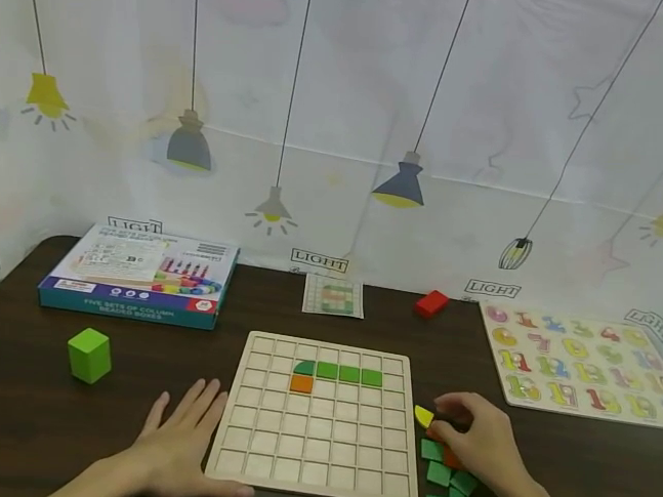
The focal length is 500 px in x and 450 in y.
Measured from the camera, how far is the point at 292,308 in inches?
30.14

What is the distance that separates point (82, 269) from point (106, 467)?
1.180 ft

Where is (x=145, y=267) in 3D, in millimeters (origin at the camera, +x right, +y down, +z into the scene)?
(-269, 30, 752)

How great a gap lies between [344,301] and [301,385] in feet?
0.626

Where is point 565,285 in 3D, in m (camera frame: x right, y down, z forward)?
(0.378, 0.066, 0.796)

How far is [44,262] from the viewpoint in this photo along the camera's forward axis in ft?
2.546

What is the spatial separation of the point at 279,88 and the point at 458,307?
0.470 m

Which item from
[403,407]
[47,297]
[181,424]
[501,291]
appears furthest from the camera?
[501,291]

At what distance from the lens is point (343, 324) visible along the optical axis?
0.752 meters

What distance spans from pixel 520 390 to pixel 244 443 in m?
0.373

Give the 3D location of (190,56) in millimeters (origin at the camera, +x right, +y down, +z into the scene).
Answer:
(-174, -264, 628)

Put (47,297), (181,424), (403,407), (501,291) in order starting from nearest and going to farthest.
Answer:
(181,424), (403,407), (47,297), (501,291)

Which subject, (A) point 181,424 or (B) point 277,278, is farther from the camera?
(B) point 277,278

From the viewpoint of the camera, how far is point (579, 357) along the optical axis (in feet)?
2.484

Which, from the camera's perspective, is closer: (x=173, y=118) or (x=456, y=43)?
(x=456, y=43)

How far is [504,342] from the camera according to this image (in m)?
0.766

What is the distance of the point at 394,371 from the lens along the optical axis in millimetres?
680

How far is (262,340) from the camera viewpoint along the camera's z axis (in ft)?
2.287

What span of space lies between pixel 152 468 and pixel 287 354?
24.6cm

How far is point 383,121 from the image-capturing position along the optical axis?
25.14 inches

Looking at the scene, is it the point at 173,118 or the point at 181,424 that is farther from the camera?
the point at 173,118

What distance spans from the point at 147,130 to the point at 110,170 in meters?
0.105

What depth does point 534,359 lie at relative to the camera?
0.740m
